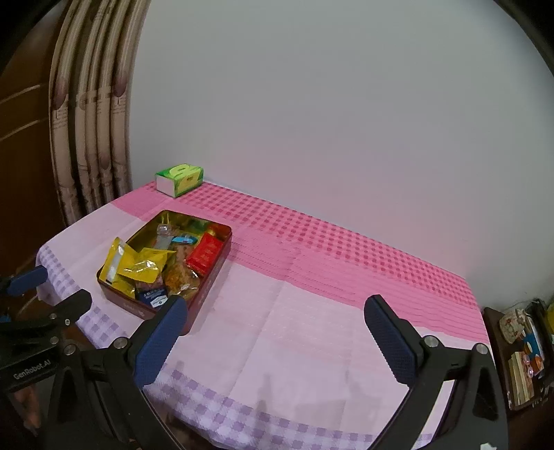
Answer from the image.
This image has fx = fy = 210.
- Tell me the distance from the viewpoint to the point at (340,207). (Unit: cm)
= 60.3
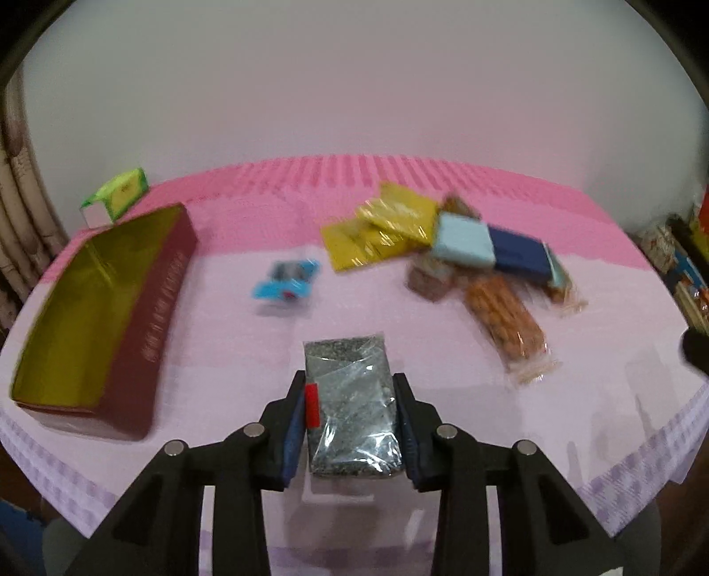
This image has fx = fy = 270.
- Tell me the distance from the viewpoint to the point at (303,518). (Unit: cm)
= 11.0
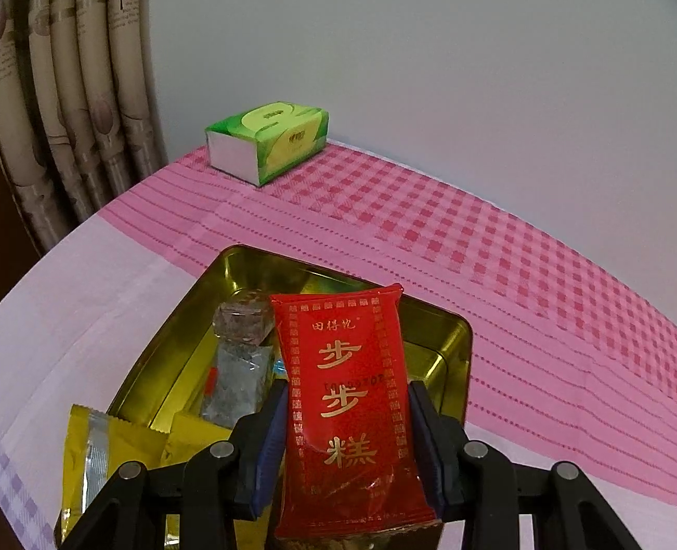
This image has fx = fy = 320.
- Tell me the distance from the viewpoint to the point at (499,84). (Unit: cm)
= 29.0
